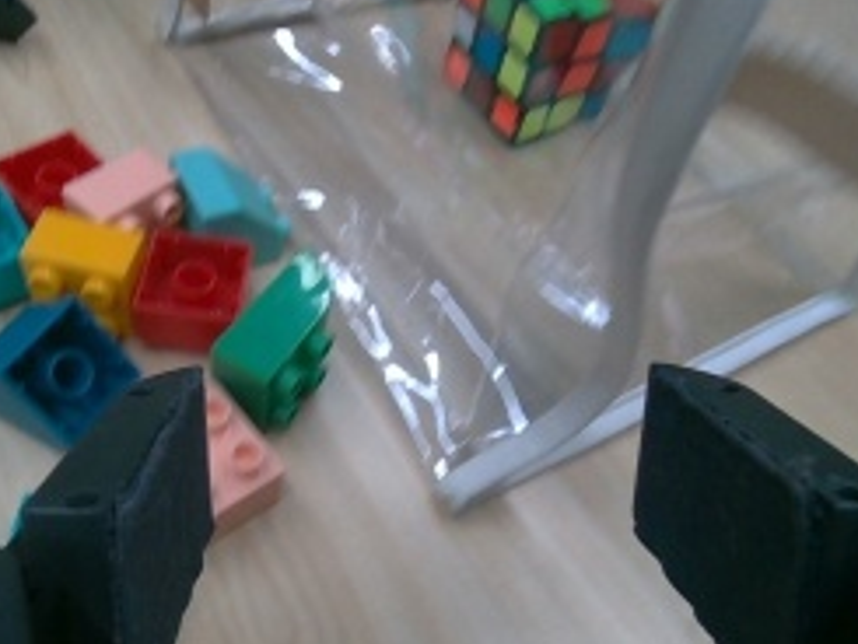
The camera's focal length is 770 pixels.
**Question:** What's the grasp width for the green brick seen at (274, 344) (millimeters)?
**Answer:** 41mm

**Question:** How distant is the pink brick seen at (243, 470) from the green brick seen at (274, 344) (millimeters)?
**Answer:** 36mm

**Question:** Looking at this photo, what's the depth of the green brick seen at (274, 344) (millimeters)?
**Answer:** 215mm

